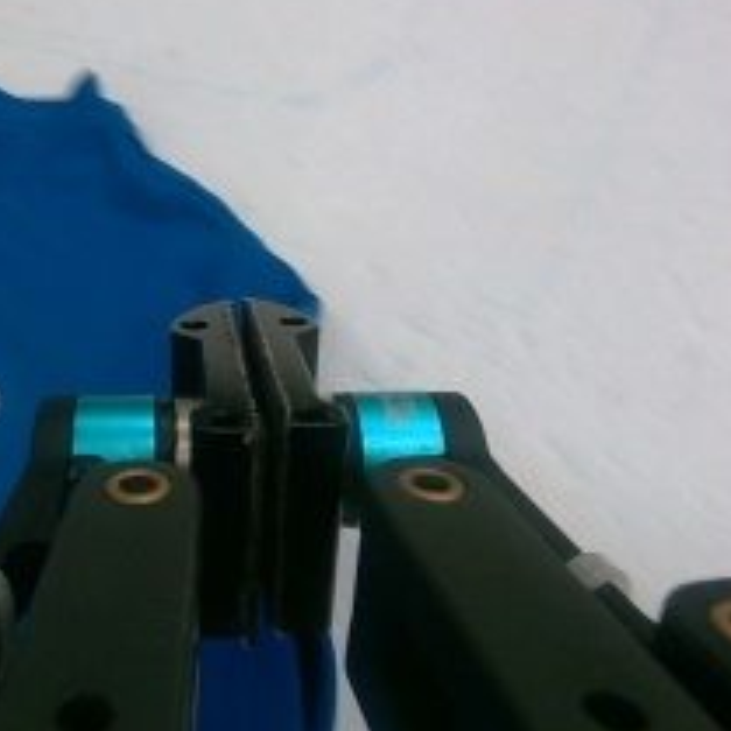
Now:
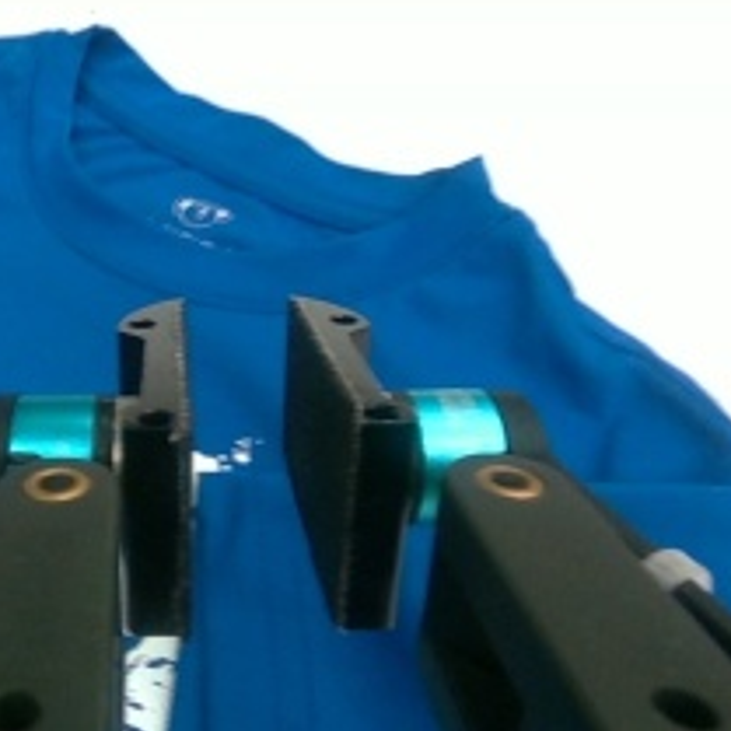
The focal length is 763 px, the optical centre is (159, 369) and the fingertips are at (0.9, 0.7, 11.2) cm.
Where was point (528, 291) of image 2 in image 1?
[113, 155]
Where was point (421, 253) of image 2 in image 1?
[47, 146]
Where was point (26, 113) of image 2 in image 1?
out of view
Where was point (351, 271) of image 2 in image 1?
[5, 166]
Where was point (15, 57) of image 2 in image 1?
out of view
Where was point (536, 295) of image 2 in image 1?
[118, 156]
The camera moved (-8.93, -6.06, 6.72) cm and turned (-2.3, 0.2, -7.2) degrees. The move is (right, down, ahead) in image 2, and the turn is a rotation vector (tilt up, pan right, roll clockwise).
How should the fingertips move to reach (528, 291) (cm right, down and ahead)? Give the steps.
In image 1: (113, 155)
Lens distortion: small
Without the rotation = (113, 155) rotated by (2.3, -0.2, 7.2) degrees = (139, 117)
Parallax in x = 139 - 528 = -389 px
Pixels from centre = 139 - 159 = -20 px
Depth = (focal length * move right - pixels from centre * move ahead) / parallax = (763 * (-8.93) - (-20) * 6.72) / (-389) = (-6813.59 - (-134.4)) / (-389) = -6679.19 / (-389) = 17.2 cm
Right of the camera = (x - centre x) * depth / focal length = (528 - 159) * 17.2 / 763 = 8.3 cm
Down from the camera = (y - centre y) * depth / focal length = (291 - 369) * 17.2 / 763 = -1.8 cm
From the fingertips = (right, down, depth) - fingertips = (8.3, -1.8, 17.2) - (0.9, 0.7, 11.2) = (7.4, -2.5, 6.0) cm
Between the fingers? no
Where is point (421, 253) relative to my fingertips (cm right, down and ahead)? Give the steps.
In image 1: (47, 146)
Lens distortion: small
Without the rotation = (47, 146) rotated by (2.3, -0.2, 7.2) degrees = (74, 100)
Parallax in x = 74 - 421 = -347 px
Pixels from centre = 74 - 159 = -85 px
Depth = (focal length * move right - pixels from centre * move ahead) / parallax = (763 * (-8.93) - (-85) * 6.72) / (-347) = (-6813.59 - (-571.2)) / (-347) = -6242.39 / (-347) = 18.0 cm
Right of the camera = (x - centre x) * depth / focal length = (421 - 159) * 18.0 / 763 = 6.2 cm
Down from the camera = (y - centre y) * depth / focal length = (253 - 369) * 18.0 / 763 = -2.7 cm
From the fingertips = (right, down, depth) - fingertips = (6.2, -2.7, 18.0) - (0.9, 0.7, 11.2) = (5.3, -3.4, 6.8) cm
Between the fingers? no
